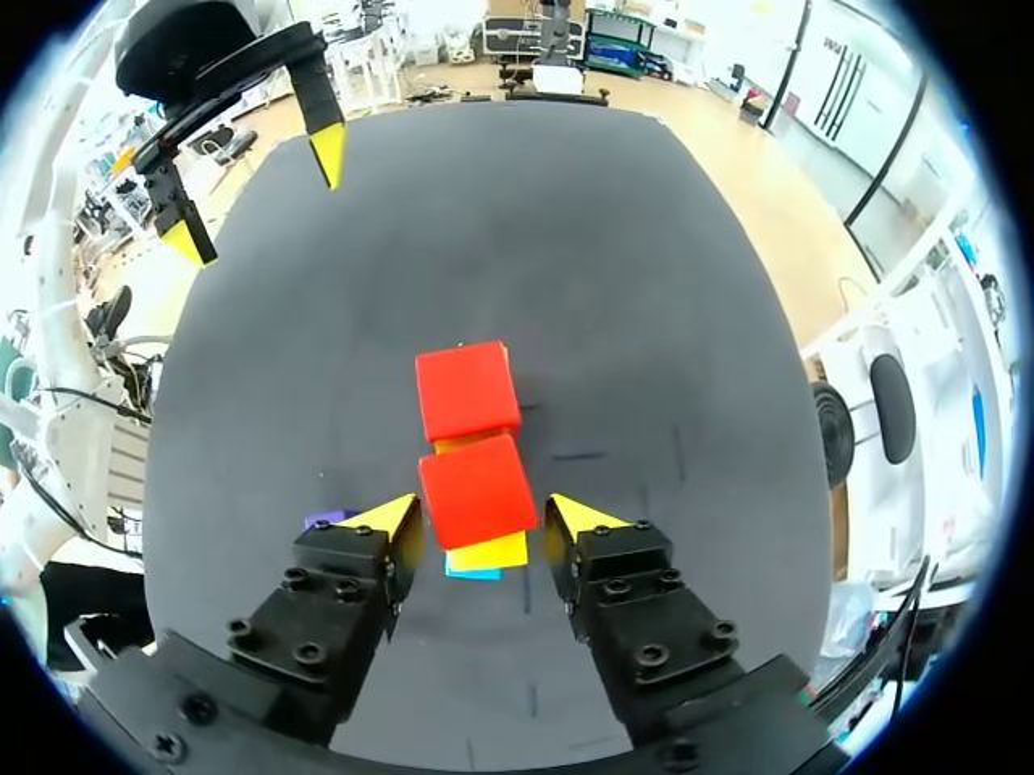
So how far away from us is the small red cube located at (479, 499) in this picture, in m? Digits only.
0.096
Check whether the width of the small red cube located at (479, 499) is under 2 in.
yes
